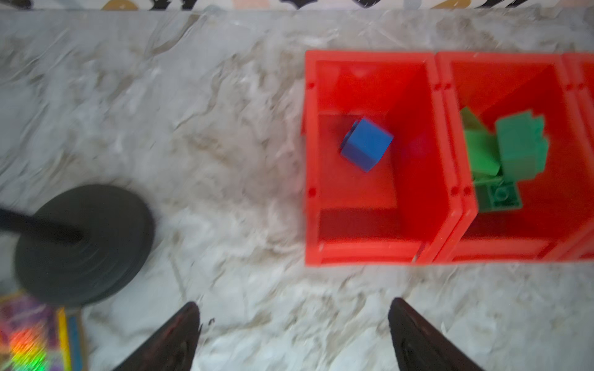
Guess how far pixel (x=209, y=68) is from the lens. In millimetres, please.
About 271 mm from the camera.

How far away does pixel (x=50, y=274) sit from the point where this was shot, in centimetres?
That's 18.6 cm.

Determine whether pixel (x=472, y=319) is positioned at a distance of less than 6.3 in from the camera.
No

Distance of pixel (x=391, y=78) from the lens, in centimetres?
20.6 cm, roughly.

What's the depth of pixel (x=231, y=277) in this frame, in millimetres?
Approximately 220 mm.

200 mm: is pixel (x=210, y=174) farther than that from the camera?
Yes

